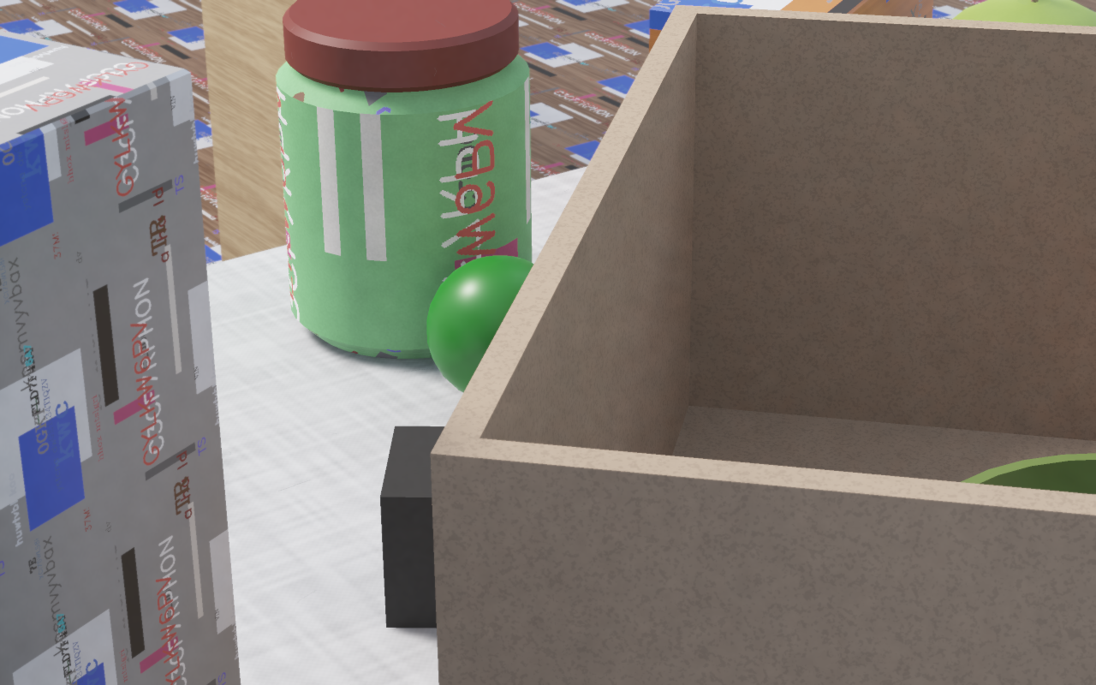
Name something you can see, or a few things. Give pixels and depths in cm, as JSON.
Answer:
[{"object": "jar", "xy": [398, 159], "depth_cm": 64.0}]

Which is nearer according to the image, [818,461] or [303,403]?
[818,461]

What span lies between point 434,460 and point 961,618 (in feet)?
0.29

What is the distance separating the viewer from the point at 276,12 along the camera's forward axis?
2401 millimetres

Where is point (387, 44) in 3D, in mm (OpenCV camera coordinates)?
(-46, -85, 630)

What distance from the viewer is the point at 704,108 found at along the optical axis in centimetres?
59.9

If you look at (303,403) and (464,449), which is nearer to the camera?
(464,449)

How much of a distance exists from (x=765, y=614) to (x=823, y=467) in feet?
0.80

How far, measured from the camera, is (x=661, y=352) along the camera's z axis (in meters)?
0.57

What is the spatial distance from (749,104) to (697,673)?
0.836 feet

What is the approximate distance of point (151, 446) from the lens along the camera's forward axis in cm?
38.8

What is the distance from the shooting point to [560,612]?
1.224 ft

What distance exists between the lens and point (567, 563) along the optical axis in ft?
1.21

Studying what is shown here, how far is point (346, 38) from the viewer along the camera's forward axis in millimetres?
634

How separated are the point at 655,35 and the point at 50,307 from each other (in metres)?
0.40

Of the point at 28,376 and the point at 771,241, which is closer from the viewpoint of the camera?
the point at 28,376

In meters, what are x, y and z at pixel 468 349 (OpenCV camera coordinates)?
(-0.022, 0.002, 0.624)

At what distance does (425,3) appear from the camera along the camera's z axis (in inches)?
26.16
